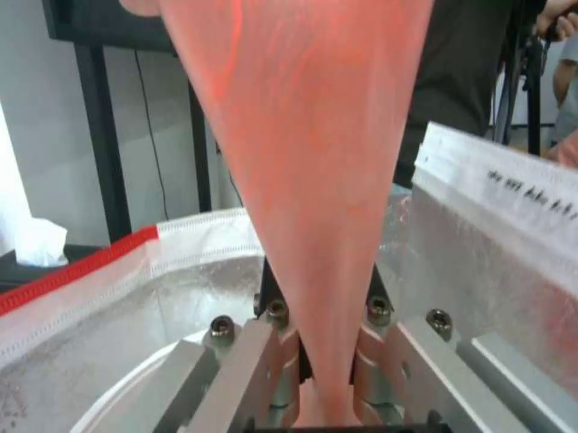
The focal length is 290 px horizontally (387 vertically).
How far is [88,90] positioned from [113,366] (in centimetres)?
65.8

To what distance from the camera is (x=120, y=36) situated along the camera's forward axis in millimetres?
586

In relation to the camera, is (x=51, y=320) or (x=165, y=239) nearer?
(x=51, y=320)

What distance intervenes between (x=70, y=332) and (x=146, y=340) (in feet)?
0.15

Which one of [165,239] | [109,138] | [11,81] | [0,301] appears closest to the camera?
[0,301]

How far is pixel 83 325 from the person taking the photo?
0.18m

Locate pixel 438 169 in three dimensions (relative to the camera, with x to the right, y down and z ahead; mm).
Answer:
(99, -25, 195)

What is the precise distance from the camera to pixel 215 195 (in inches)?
58.70

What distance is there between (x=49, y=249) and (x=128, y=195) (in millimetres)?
370

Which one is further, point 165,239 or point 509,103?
point 509,103

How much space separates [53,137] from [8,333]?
2.251ft

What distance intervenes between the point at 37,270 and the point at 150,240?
0.55 meters

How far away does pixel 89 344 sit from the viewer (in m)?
0.18

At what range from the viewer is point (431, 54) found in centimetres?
72.3

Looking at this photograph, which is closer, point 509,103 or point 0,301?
point 0,301

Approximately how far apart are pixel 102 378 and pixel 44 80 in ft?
2.32

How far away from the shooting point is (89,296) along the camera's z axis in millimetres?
177

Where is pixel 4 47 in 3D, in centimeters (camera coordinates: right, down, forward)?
(-56.8, -25.7, 57.5)

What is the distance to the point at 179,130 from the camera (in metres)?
1.16

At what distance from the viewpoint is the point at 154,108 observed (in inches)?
39.85

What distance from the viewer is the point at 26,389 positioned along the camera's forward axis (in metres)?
0.16

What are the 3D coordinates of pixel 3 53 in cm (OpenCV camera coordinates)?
(-56.8, -24.6, 57.4)

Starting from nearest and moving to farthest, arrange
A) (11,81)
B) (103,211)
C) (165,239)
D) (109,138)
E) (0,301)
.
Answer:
(0,301), (165,239), (11,81), (109,138), (103,211)
